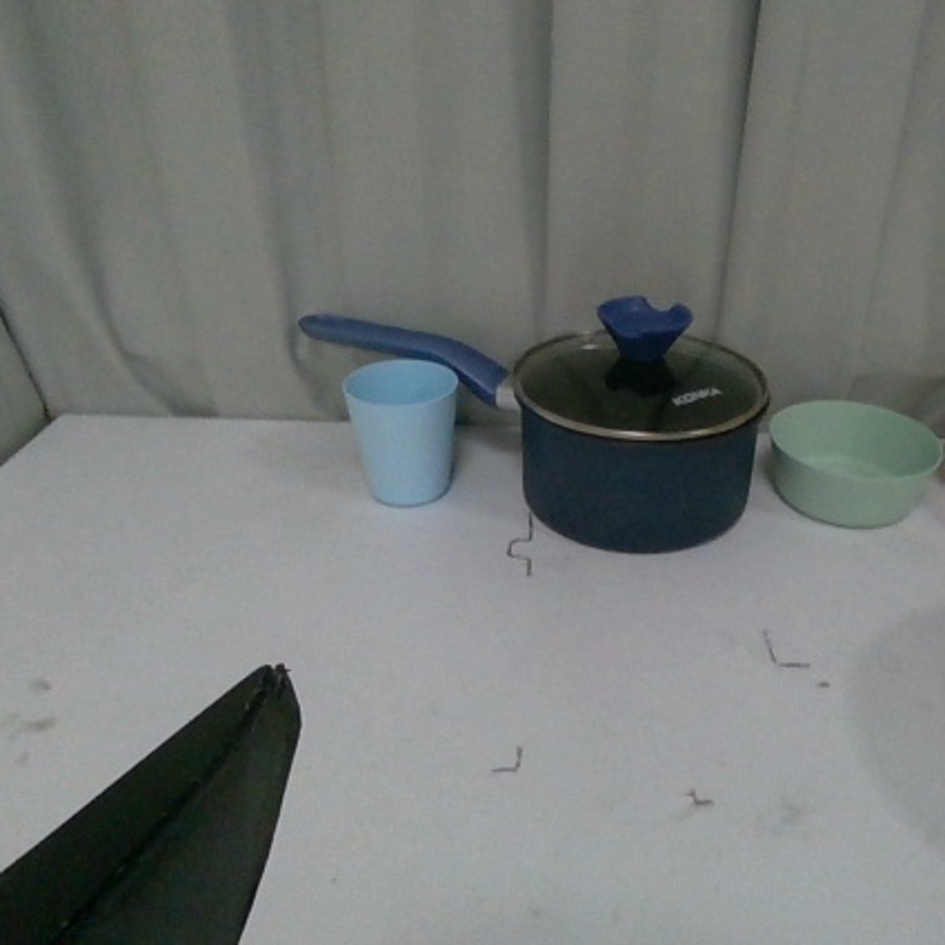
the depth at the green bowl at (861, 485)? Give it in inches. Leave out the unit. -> 23.0
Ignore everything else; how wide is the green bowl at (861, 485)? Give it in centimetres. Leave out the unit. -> 11.3
